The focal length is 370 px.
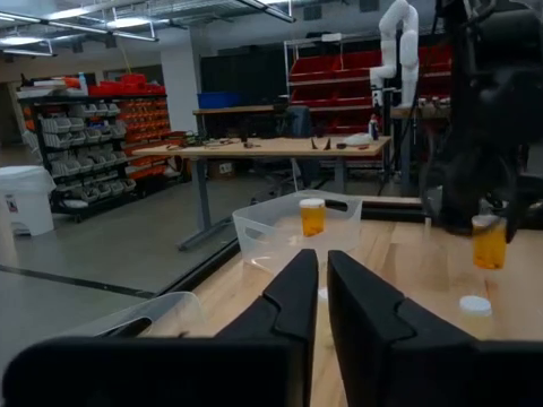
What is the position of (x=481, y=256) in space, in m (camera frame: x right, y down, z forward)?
(0.301, 0.075, 0.504)

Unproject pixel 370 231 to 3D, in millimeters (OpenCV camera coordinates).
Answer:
(195, 55, 710)

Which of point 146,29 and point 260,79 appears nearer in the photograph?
point 260,79

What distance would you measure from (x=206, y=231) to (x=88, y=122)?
2.210 m

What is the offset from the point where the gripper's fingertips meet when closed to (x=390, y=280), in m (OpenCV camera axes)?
(0.154, 0.091, 0.405)

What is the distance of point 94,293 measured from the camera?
8.175 ft

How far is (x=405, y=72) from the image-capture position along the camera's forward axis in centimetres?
267.9

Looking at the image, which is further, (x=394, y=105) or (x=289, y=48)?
(x=289, y=48)

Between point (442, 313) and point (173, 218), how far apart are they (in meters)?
3.751

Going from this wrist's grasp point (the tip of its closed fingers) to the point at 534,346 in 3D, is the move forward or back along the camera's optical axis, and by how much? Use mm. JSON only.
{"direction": "back", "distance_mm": 74}

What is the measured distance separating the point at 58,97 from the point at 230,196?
6.744 ft

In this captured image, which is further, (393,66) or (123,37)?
(123,37)

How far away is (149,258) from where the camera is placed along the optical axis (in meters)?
3.006

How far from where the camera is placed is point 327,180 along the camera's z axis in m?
3.801

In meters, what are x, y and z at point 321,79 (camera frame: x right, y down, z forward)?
(0.590, -1.443, 4.248)

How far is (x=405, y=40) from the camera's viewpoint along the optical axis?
2.660m

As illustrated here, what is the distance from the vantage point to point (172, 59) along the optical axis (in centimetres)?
585.8

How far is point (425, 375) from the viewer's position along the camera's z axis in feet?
0.149

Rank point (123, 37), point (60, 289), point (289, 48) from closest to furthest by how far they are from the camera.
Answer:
point (60, 289), point (289, 48), point (123, 37)

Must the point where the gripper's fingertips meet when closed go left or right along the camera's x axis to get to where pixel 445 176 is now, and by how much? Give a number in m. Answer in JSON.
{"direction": "right", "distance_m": 0.208}

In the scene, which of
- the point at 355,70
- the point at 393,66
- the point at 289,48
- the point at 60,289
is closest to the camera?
the point at 60,289

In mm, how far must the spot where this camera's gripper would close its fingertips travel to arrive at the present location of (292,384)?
66

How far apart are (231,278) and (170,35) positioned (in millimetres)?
6111

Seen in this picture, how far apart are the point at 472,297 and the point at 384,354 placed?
0.465 meters

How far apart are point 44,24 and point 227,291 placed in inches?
259.79

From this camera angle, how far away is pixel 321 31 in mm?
5251

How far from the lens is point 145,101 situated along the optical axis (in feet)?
16.407
